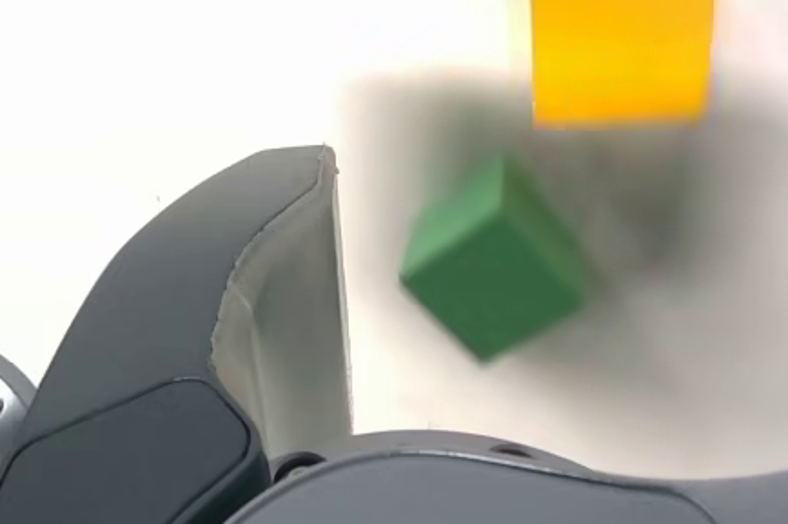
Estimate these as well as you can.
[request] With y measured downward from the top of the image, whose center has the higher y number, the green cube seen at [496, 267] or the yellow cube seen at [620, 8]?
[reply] the green cube
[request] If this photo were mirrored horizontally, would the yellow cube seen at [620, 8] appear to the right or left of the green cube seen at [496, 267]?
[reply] left
